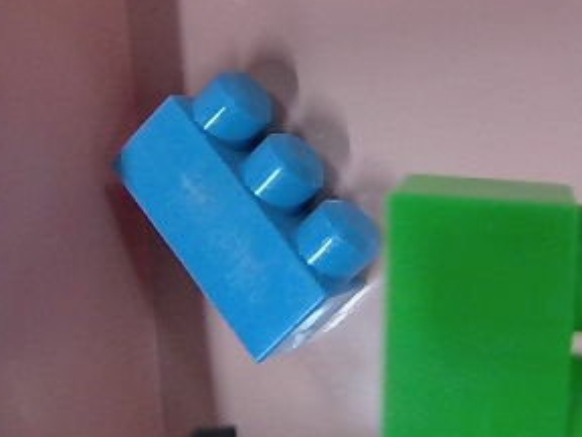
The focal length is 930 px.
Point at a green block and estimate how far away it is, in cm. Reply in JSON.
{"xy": [502, 268], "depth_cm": 15.9}
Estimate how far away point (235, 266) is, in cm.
32.8
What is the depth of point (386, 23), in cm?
34.5
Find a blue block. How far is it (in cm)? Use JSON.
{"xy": [223, 193], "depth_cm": 33.0}
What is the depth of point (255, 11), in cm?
36.3
